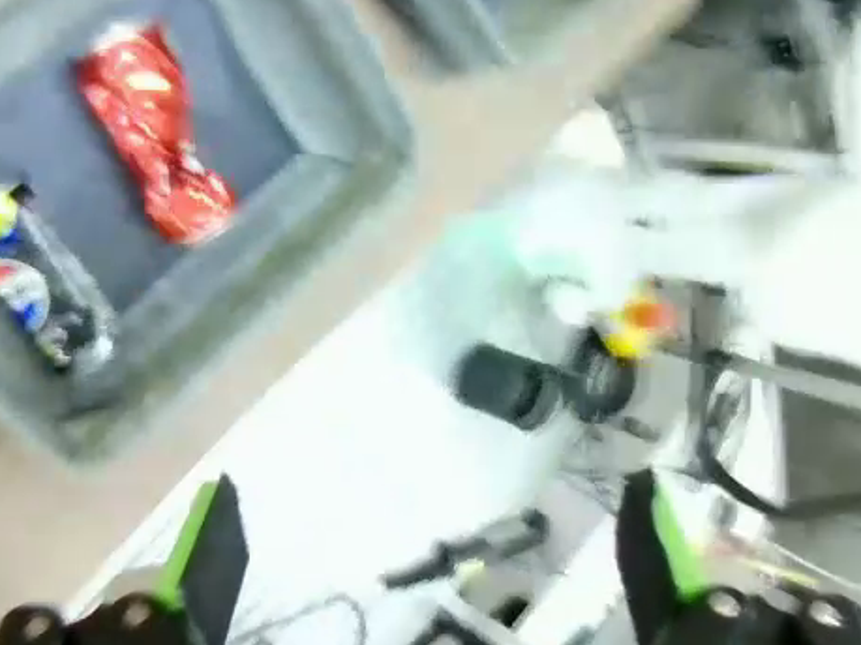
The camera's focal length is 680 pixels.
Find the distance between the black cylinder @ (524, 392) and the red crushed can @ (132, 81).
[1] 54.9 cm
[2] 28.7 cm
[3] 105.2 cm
[1] 54.9 cm
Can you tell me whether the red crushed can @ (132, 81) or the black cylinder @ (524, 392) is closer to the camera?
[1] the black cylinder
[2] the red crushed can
[2] the red crushed can
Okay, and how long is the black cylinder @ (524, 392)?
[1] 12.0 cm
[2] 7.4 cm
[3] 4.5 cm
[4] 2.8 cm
[1] 12.0 cm
